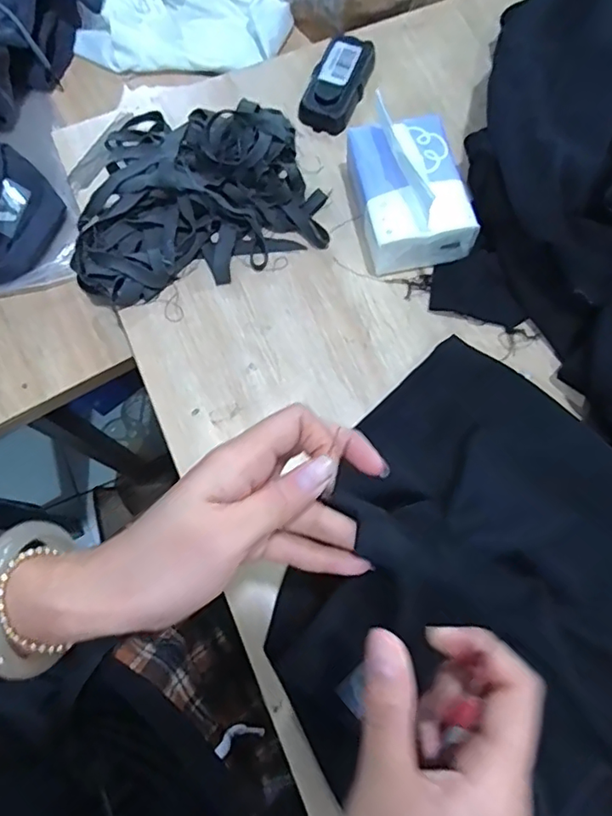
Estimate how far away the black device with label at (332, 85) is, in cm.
54.0
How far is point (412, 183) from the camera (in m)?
0.446
